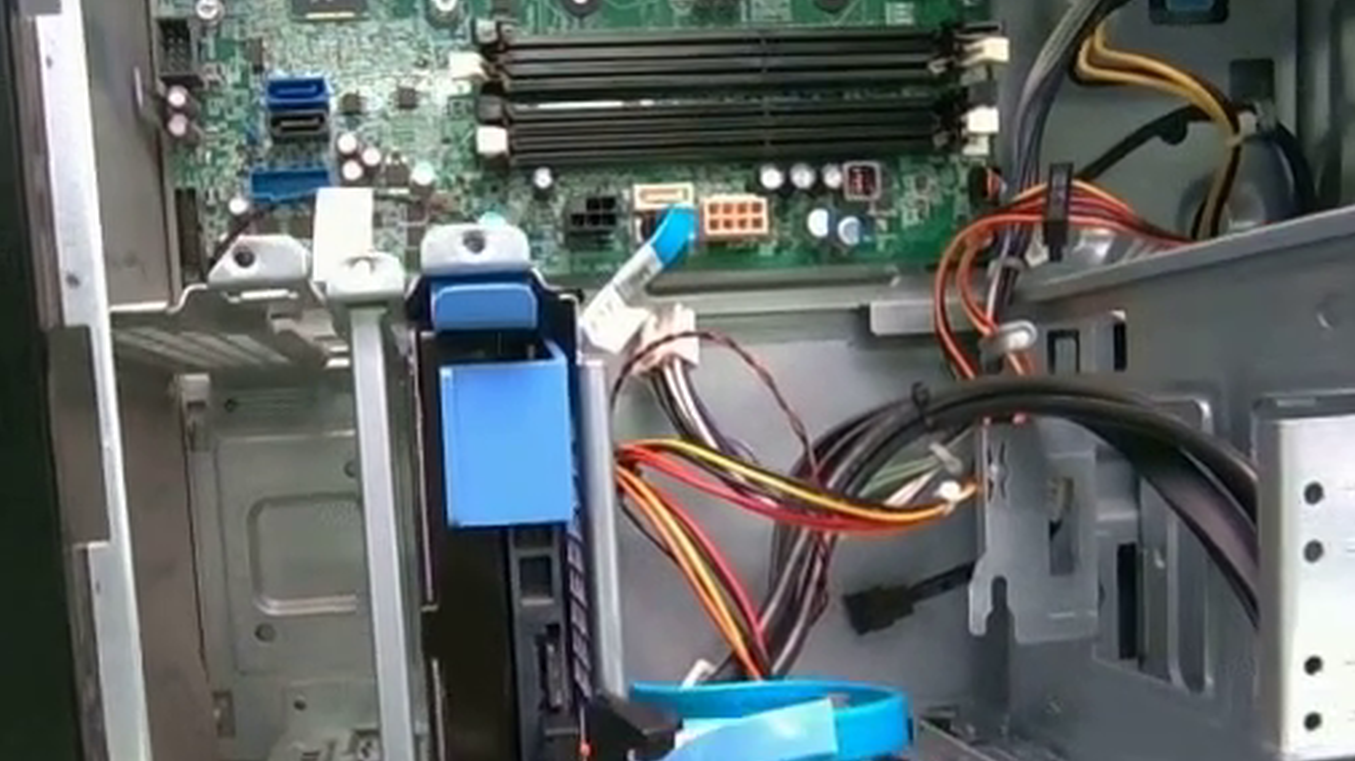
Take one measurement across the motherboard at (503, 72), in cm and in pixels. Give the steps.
True size ~ 23.1 cm
Endpoints: (159, 72), (973, 72)
Size in pixels = 973 - 159 = 814 px
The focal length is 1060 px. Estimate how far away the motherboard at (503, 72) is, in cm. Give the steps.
Distance from the camera = focal length * true size / size in pixels = 1060 * 23.1 / 814 = 30.1 cm
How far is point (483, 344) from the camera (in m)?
0.173
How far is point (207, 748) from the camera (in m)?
0.300
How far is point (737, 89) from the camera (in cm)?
30.6
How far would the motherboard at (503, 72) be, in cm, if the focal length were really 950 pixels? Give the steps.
Distance from the camera = focal length * true size / size in pixels = 950 * 23.1 / 814 = 27.0 cm
